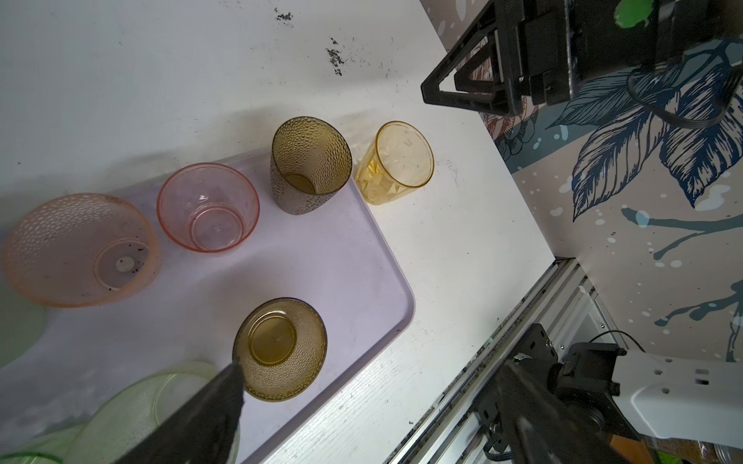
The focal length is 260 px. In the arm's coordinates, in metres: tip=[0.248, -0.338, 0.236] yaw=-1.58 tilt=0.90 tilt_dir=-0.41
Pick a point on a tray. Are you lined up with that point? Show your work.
Tray: pixel (321, 258)
Spot straight below the gripper: (276, 343)
Error right in the picture ≈ 0.043 m
Error up in the picture ≈ 0.090 m
Picture right, in the arm's axes = (cos(yaw), sin(yaw)) = (cos(-1.58), sin(-1.58)) = (-0.009, -1.000)
Picture up, in the arm's axes = (-sin(yaw), cos(yaw)) = (1.000, -0.009)
Move = error right × picture right + error up × picture up = 0.043 × (-0.009, -1.000) + 0.090 × (1.000, -0.009) = (0.090, -0.044) m
Goal = tip + move = (0.248, -0.338) + (0.090, -0.044) = (0.338, -0.382) m
Distance to move = √(0.090² + (-0.044)²) = 0.100 m
Lined up (within 0.02 m)? 0.100 ≥ 0.02, so no
